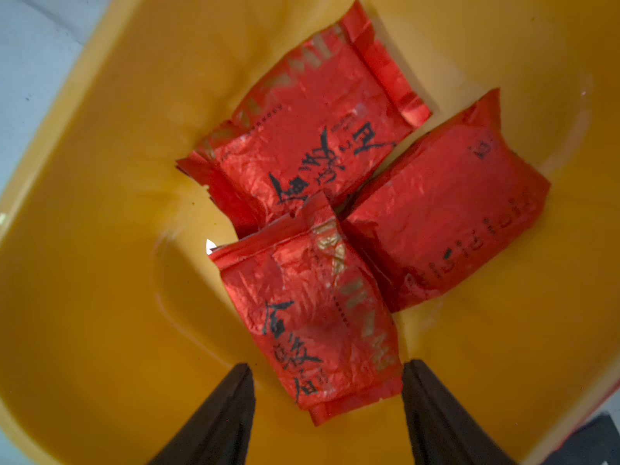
If a spotlight crossed the photo starting at the left edge, would it light the red sachet at 459,196 after or before lighting the centre? after
Seen from the wrist camera, if the red sachet at 459,196 were carried over to a box held by the gripper, which way would the red sachet at 459,196 move, left or right? left
